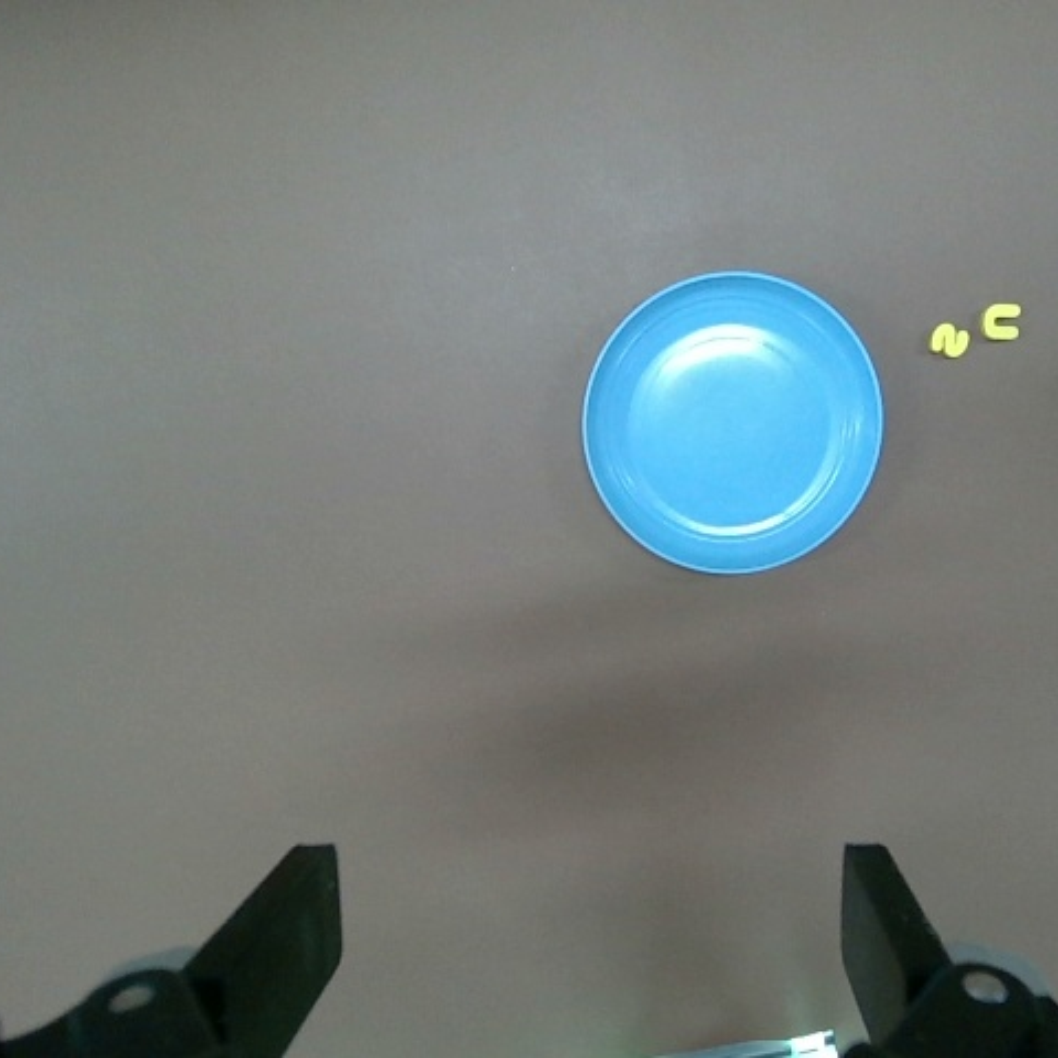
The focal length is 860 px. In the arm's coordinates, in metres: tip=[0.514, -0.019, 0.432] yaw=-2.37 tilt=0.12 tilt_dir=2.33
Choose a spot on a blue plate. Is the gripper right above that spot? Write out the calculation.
Blue plate: at (732, 406)
Where the gripper would land: (633, 500)
Gap right in the image ~ 0.068 m
Gap up in the image ~ 0.061 m
Image right, in the arm's axes = (cos(yaw), sin(yaw)) = (cos(-2.37), sin(-2.37)) = (-0.717, -0.697)
Image up, in the arm's axes = (-sin(yaw), cos(yaw)) = (0.697, -0.717)
Move = gap right * image right + gap up * image up = 0.068 * (-0.717, -0.697) + 0.061 * (0.697, -0.717) = (-0.006, -0.091) m
New position = tip + move = (0.514, -0.019) + (-0.006, -0.091) = (0.508, -0.110) m
Distance to move = sqrt((-0.006)**2 + (-0.091)**2) = 0.091 m
Lined up (within 0.02 m)? 0.091 >= 0.02, so no
